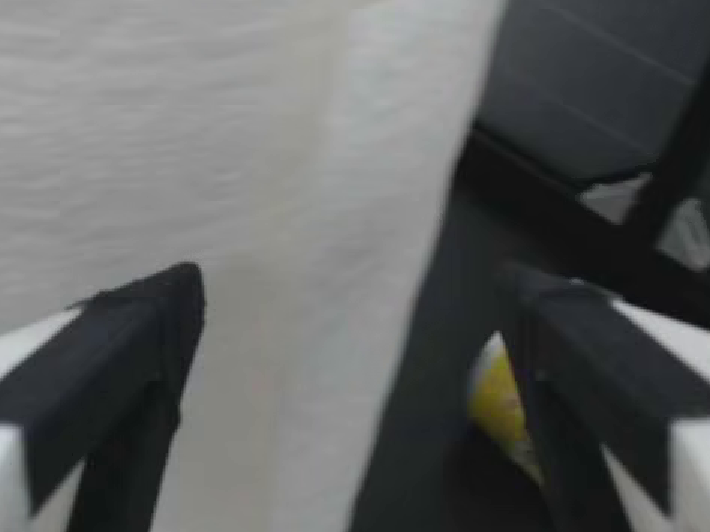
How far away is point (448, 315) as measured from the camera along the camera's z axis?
0.50 m

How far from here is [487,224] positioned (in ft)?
1.87

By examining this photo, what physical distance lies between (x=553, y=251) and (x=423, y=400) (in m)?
0.15

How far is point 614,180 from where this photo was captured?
560mm

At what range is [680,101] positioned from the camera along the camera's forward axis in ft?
1.70

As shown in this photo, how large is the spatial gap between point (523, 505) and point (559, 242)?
0.644 ft

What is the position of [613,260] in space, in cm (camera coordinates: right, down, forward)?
(14.8, -0.3, 55.0)

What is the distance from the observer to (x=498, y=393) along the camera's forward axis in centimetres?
41.5

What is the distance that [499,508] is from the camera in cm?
41.1

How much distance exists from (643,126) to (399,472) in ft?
0.83

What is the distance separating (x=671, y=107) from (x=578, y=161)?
68mm

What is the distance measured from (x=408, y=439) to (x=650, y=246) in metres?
0.20

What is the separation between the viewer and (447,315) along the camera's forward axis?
1.652ft

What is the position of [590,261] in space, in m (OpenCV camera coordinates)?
(0.136, -0.003, 0.554)

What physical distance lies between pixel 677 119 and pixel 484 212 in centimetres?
12.2

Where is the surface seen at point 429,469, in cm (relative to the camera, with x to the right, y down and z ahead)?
(3.3, 9.0, 42.1)

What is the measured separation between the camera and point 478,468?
42.6 cm

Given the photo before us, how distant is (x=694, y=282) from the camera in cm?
53.4
